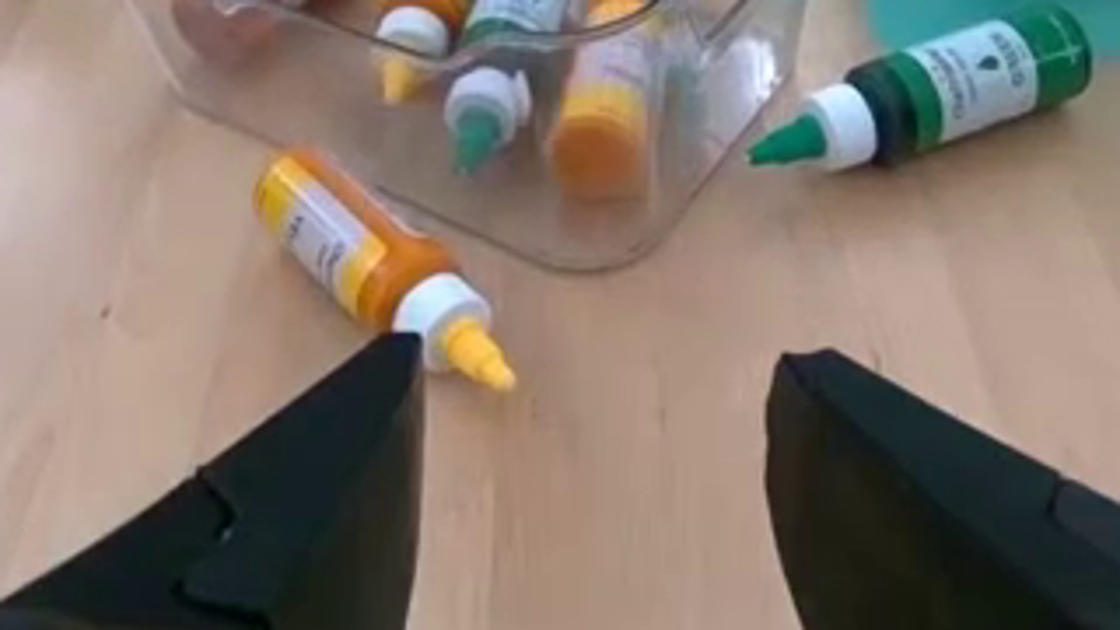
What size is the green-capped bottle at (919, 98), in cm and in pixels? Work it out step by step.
Physical size ~ 12.0 cm
Opposite edges: (751, 160), (1086, 38)
Apparent size = sqrt((1086 - 751)**2 + (160 - 38)**2) = 357 px
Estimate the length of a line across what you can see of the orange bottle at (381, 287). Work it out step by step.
Physical size ~ 3.2 cm
Opposite edges: (357, 319), (422, 236)
Apparent size = sqrt((422 - 357)**2 + (319 - 236)**2) = 105 px
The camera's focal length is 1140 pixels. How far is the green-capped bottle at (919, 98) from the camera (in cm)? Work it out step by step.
Depth = focal length * physical size / apparent size = 1140 * 12.0 / 357 = 38.3 cm
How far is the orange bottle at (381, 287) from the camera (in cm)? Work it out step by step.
Depth = focal length * physical size / apparent size = 1140 * 3.2 / 105 = 34.7 cm
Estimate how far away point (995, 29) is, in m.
0.383
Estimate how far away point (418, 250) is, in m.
0.347
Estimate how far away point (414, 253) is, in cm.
34.6
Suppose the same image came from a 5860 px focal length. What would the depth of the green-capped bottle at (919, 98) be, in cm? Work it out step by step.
Depth = focal length * physical size / apparent size = 5860 * 12.0 / 357 = 197.0 cm
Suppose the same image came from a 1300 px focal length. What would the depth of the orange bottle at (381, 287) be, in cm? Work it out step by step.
Depth = focal length * physical size / apparent size = 1300 * 3.2 / 105 = 39.6 cm
